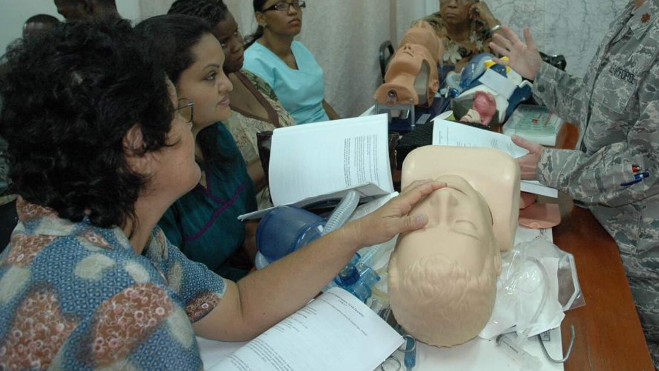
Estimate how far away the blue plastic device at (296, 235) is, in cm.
141.6
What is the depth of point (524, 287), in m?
1.279
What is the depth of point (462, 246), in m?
1.108
